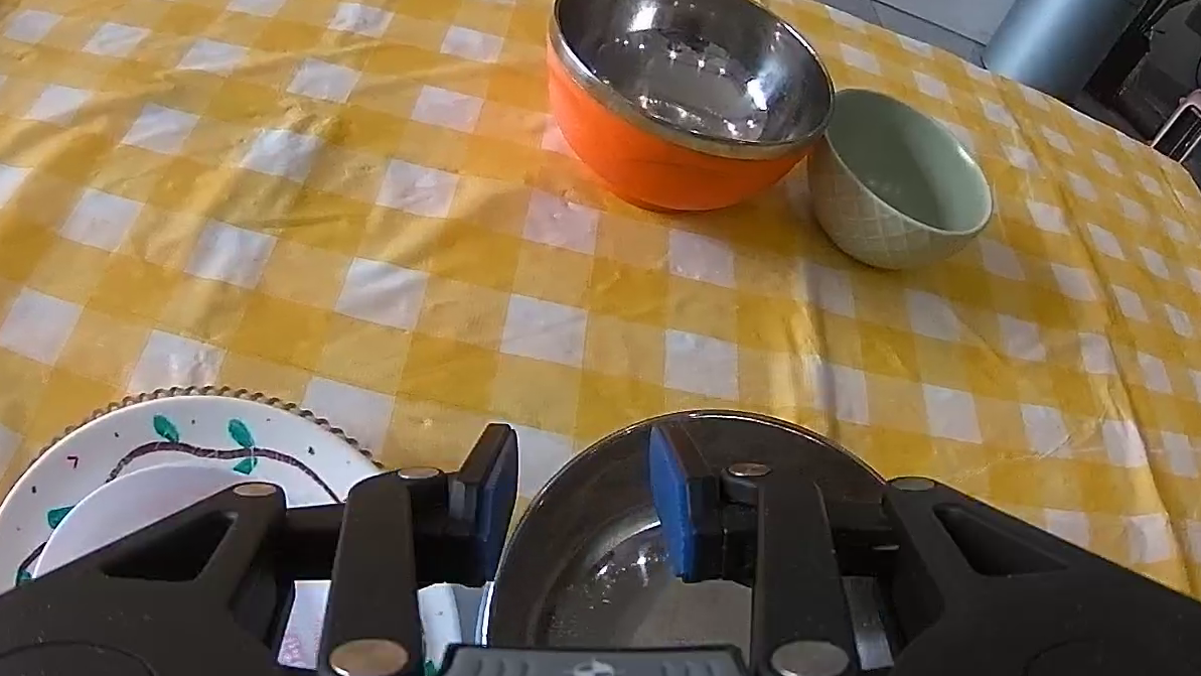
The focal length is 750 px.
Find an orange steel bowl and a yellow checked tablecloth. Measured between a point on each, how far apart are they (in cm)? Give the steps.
Orange steel bowl: at (683, 84), depth ≈ 33.0 cm
Yellow checked tablecloth: at (266, 152), depth ≈ 29.4 cm
Offset in the image plane ≈ 18.1 cm
Depth offset = 33.0 - 29.4 = 3.6 cm
Distance = √(offset in the image plane² + depth offset²) = √(18.1² + 3.6²) = 18.5 cm
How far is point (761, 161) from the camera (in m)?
0.275
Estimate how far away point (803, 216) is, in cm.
35.3
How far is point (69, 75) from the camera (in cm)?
29.3
